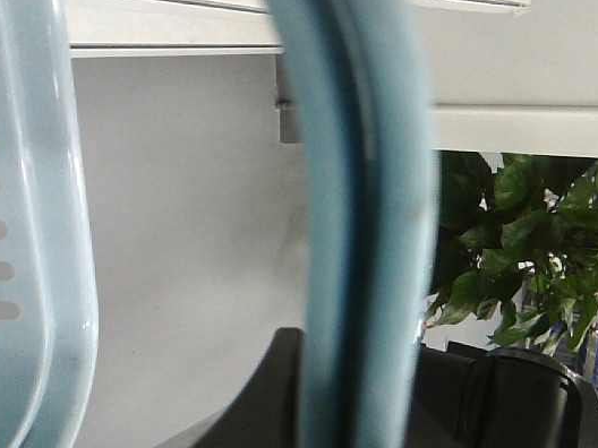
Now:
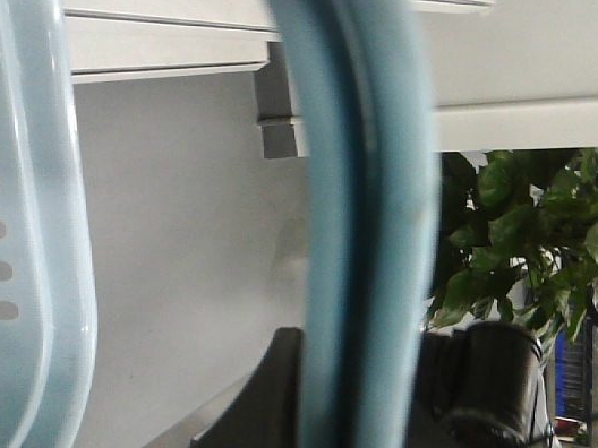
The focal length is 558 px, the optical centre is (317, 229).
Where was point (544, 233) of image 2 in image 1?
[555, 240]
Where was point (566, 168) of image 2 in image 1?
[583, 175]
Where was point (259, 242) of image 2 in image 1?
[268, 227]
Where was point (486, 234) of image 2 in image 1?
[498, 237]
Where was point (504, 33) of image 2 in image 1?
[537, 35]
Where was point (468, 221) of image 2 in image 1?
[480, 221]
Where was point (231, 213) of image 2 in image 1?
[242, 196]
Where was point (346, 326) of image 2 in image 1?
on the gripper
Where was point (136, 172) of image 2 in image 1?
[151, 150]
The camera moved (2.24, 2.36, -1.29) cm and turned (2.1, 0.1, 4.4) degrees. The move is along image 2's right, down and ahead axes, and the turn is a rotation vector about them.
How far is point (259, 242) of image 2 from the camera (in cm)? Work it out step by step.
In image 1: (268, 227)
Lens distortion: small
Corrected for the turn = (268, 227) rotated by (-2.1, -0.1, -4.4) degrees = (268, 251)
Parallax in x = 268 - 259 = 9 px, too small to triangulate
Depth by eye ≈ 148.1 cm
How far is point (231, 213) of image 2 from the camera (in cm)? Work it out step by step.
In image 1: (242, 196)
Lens distortion: small
Corrected for the turn = (242, 196) rotated by (-2.1, -0.1, -4.4) degrees = (240, 222)
Parallax in x = 240 - 231 = 9 px, too small to triangulate
Depth by eye ≈ 136.8 cm
